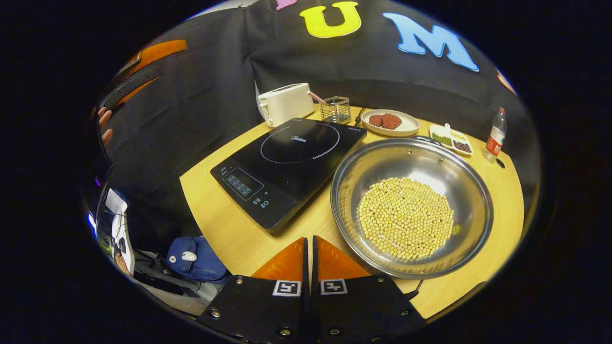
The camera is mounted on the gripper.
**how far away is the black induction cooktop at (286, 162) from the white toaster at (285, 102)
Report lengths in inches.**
Around 14 in.

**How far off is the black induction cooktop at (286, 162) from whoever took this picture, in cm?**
Looks like 30 cm.

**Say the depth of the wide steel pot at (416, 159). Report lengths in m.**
I'd estimate 0.26 m.

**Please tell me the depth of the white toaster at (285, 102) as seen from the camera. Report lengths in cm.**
Roughly 51 cm.

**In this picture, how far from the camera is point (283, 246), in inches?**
I'd say 8 in.

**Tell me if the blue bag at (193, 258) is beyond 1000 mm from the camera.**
nope

